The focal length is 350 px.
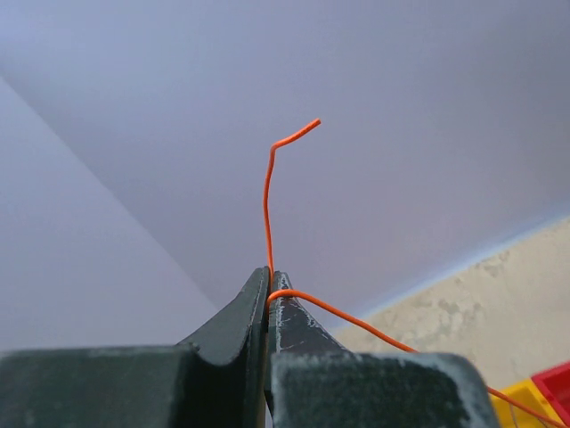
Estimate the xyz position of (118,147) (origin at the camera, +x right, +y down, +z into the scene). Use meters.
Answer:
(-0.332, -0.133, 0.663)

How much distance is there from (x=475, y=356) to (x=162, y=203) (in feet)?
2.185

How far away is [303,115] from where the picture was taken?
651 mm

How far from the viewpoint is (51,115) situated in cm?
63.0

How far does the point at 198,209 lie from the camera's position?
73.1 cm

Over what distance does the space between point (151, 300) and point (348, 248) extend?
1.392 feet

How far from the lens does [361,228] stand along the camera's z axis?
0.765m

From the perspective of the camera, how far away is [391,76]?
0.624 meters

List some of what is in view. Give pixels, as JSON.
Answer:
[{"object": "orange-red cable", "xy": [265, 205]}]

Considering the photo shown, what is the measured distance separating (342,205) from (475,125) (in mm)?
302

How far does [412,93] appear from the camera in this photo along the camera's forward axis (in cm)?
64.1

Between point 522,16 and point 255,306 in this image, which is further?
point 522,16

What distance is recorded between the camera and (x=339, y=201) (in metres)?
0.735

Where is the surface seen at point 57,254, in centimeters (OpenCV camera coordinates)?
(-36.2, 5.8, 53.3)

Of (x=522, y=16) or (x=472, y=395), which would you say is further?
(x=522, y=16)

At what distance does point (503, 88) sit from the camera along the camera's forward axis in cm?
64.2

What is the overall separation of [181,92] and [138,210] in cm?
26.5

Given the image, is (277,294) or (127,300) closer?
(277,294)
